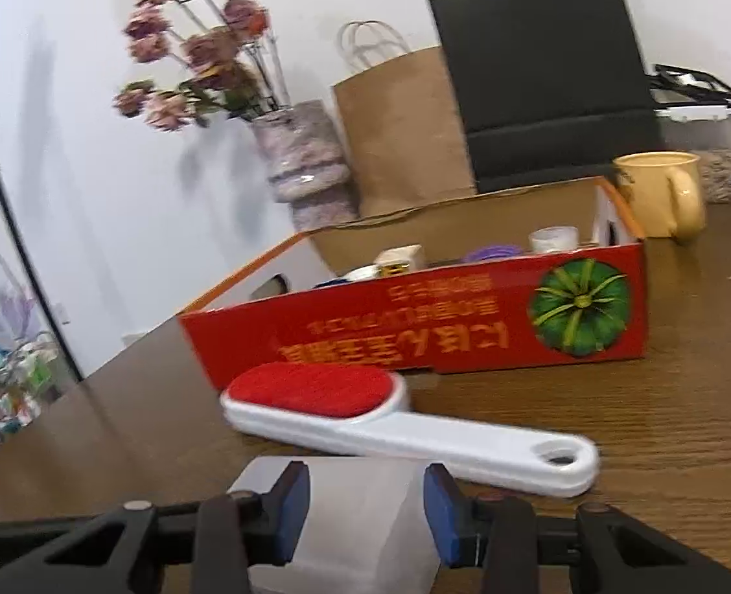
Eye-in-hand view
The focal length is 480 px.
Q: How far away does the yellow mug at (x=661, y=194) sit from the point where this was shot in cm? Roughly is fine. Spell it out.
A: Forty centimetres
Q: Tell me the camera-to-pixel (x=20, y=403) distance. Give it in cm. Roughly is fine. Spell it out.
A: One hundred fifty-seven centimetres
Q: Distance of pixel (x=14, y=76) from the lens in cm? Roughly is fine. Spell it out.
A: One hundred fifteen centimetres
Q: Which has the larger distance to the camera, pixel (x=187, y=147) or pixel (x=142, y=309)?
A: Pixel (x=142, y=309)
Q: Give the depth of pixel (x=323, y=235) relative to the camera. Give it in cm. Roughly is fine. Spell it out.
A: Fifty-five centimetres
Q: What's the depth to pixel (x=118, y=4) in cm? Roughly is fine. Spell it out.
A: Eighty-eight centimetres
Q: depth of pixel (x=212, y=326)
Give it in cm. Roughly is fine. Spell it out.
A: Thirty-five centimetres
